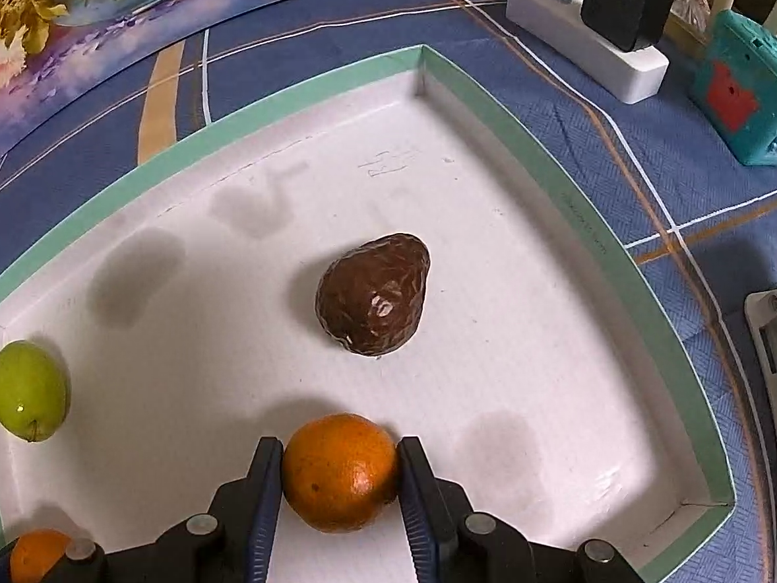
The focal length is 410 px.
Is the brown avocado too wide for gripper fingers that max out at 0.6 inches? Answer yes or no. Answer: yes
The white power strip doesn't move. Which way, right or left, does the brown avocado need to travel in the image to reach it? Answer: right
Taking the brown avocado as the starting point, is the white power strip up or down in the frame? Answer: up
